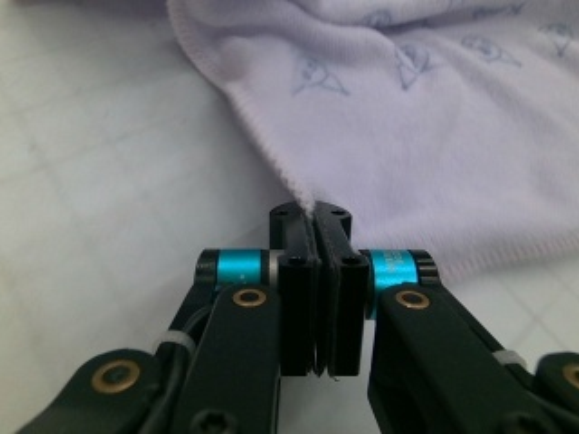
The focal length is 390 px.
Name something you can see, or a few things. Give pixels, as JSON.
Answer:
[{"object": "towel", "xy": [444, 116]}]

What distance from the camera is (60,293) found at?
9.5 centimetres

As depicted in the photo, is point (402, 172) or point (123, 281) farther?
point (402, 172)

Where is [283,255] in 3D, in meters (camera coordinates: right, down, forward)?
(-0.001, 0.008, 0.080)

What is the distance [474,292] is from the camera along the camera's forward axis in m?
0.113

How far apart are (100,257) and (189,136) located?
0.050 metres

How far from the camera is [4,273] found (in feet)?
0.308

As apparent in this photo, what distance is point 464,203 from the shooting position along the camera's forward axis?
13.3 cm

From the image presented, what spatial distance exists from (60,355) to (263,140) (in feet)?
0.252

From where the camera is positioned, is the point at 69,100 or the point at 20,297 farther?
the point at 69,100

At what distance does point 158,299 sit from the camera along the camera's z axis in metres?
0.100

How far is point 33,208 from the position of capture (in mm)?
104

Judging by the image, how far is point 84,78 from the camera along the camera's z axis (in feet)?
0.434

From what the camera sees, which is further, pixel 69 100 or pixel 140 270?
pixel 69 100

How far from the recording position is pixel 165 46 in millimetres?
148

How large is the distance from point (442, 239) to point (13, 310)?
11.5 cm

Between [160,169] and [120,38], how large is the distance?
64 millimetres

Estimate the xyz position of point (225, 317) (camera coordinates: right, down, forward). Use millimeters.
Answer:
(-11, 17, 65)
